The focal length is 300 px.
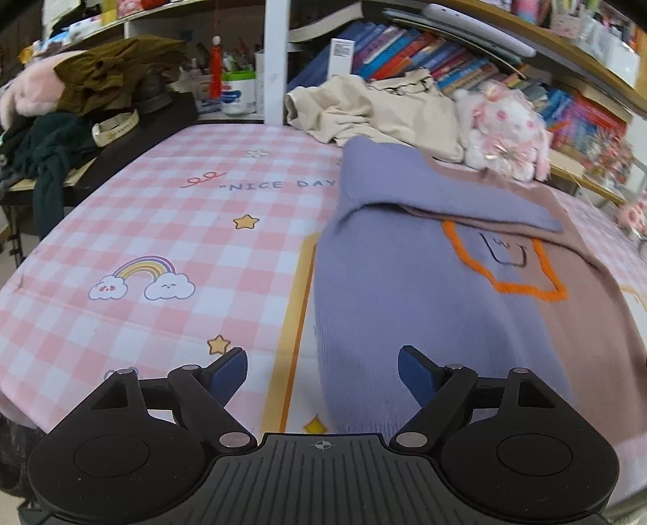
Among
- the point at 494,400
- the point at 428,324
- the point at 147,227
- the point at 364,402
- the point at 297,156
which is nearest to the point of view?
the point at 494,400

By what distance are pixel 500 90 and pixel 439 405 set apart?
1.812 feet

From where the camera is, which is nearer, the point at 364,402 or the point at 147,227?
the point at 364,402

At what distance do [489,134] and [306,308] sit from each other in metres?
0.466

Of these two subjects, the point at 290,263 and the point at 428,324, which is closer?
the point at 428,324

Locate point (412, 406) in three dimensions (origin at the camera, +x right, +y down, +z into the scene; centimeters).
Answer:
(5.2, 7.6, 16.3)

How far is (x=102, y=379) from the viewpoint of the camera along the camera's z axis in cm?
15.8

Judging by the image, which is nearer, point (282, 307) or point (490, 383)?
point (490, 383)

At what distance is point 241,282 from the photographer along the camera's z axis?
23.4 centimetres

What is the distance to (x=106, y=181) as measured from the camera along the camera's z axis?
36.4 cm

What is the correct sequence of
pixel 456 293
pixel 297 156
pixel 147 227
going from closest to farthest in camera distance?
pixel 456 293, pixel 147 227, pixel 297 156

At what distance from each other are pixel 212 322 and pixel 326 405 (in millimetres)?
99

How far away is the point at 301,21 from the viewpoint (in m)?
0.434

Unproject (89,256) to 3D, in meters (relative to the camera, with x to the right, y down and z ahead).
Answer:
(-0.242, -0.023, 0.241)

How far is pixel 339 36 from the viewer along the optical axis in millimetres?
471

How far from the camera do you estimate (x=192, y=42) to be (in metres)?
0.629

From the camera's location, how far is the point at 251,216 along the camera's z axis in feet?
0.991

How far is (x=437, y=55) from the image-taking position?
460mm

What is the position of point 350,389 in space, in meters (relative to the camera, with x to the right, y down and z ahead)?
(0.015, 0.065, 0.169)

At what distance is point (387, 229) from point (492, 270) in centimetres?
11.2

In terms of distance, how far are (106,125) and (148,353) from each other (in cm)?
49.7

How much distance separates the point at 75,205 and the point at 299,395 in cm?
46.1

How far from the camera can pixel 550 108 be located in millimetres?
463
